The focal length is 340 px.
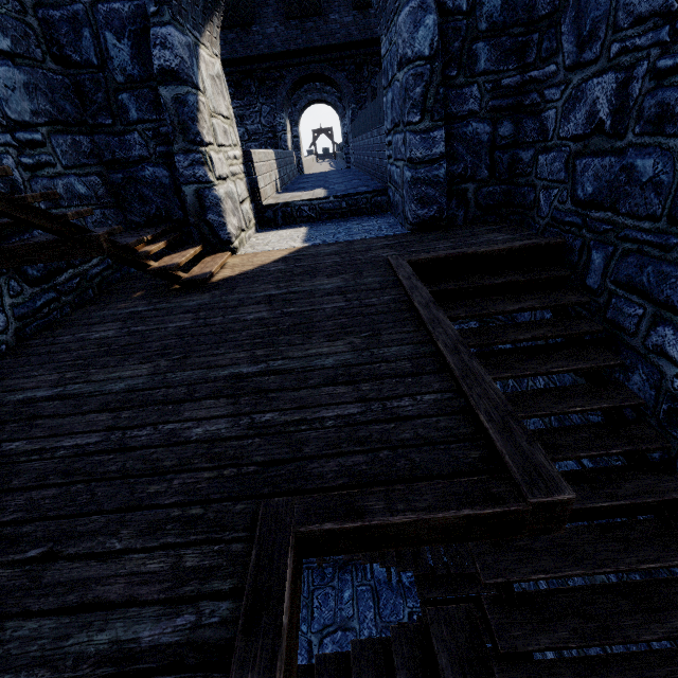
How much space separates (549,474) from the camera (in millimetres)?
1340

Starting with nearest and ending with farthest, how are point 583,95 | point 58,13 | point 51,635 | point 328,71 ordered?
point 51,635 → point 583,95 → point 58,13 → point 328,71

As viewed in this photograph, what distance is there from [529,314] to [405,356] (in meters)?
3.79

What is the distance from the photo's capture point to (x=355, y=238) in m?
5.52

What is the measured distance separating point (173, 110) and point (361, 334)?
4088mm

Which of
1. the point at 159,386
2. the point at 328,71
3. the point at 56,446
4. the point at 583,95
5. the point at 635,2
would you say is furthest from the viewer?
the point at 328,71

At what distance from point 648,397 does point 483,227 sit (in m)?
2.95

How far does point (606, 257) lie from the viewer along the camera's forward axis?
3.54 meters

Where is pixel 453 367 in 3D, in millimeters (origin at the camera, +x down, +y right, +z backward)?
(168, 688, -2029)

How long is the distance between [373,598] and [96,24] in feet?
41.8

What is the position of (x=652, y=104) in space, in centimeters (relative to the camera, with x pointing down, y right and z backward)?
(-198, 264, -286)

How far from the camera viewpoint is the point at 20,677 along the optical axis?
1.03 metres

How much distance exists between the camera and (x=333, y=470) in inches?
61.3

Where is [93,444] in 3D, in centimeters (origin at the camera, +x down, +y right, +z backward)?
(59, -138, -191)

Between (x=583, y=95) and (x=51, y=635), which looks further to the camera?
(x=583, y=95)

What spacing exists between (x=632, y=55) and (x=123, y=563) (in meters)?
5.07

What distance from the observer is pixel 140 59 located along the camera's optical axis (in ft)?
14.1

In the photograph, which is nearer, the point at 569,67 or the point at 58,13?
the point at 569,67

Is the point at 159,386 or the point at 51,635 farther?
the point at 159,386

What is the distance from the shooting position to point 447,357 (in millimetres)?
2123

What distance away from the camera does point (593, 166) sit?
11.7ft

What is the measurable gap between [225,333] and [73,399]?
1145 millimetres

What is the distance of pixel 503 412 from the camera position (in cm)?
166
